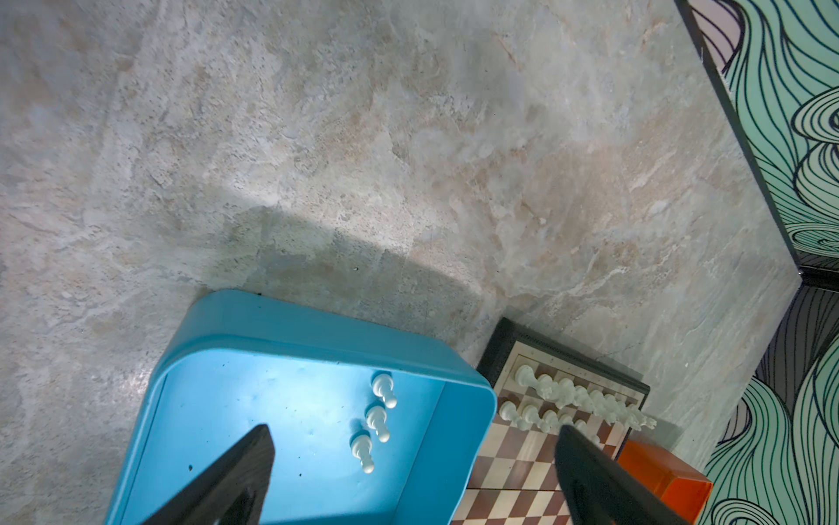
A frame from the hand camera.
Query: Is the blue tray at (307, 372) over to the left of my hand? Reply YES or NO.
Result: YES
Query: State whether the fingertips appear to the right or left of the white pawn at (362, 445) in the image.
Result: Right
Query: Which vertical direction, in this photo, should the gripper move to put distance between itself and the white pawn?
Result: Up
